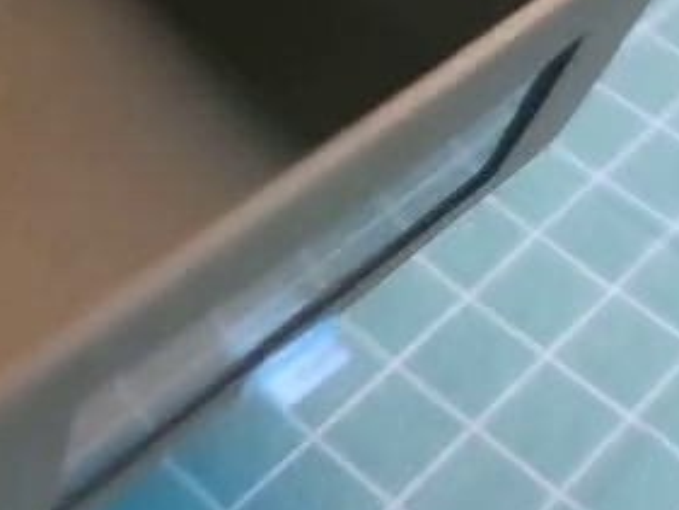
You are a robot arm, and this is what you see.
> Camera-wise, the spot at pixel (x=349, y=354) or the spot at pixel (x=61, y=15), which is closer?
the spot at pixel (x=61, y=15)
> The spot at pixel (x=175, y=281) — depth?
around 26.5 cm
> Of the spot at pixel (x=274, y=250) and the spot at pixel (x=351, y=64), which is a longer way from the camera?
the spot at pixel (x=351, y=64)
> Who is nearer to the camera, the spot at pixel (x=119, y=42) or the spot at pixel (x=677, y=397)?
the spot at pixel (x=119, y=42)
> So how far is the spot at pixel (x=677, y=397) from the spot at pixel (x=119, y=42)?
around 25.6 cm
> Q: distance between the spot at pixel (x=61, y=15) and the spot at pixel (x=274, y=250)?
around 17.8 cm
